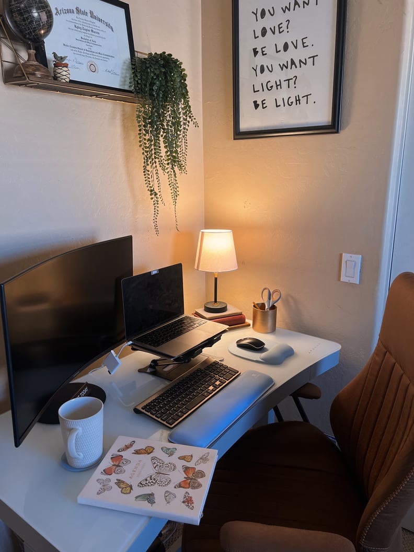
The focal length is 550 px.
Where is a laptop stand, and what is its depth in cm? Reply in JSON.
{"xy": [176, 363], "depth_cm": 145.5}
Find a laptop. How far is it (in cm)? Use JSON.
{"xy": [163, 314], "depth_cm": 157.4}
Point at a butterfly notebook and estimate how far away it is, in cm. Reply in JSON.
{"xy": [151, 479], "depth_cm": 104.7}
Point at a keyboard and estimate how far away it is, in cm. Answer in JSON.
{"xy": [187, 393], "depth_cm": 130.8}
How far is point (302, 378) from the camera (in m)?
1.467
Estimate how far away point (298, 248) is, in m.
1.709
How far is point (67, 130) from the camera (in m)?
1.416
